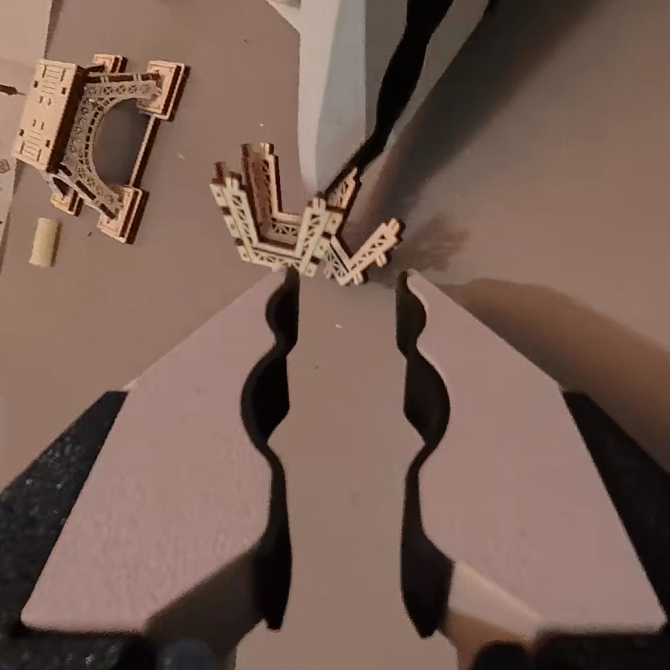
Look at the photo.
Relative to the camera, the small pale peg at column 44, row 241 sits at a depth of 32.0 cm.
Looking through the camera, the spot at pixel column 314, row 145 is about 15.8 cm away.
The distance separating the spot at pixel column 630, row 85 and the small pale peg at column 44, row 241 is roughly 28.6 cm.
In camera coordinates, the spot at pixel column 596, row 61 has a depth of 14.9 cm.
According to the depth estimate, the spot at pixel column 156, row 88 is 26.6 cm from the camera.
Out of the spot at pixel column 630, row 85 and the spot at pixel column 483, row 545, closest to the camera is the spot at pixel column 483, row 545.
